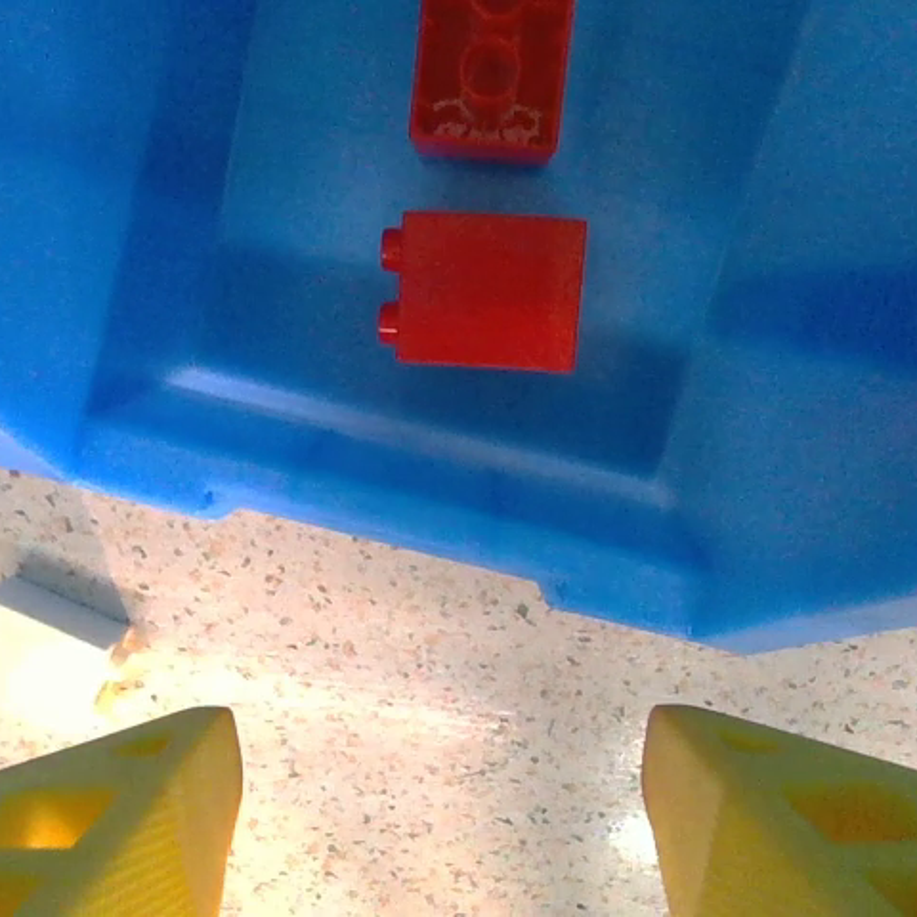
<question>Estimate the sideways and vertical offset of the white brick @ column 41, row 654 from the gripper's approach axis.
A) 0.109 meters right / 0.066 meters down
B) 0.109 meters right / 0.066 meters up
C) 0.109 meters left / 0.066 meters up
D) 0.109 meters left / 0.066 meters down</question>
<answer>D</answer>
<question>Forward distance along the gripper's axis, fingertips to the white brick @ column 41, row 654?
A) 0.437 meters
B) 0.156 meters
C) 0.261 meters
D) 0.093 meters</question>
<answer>D</answer>
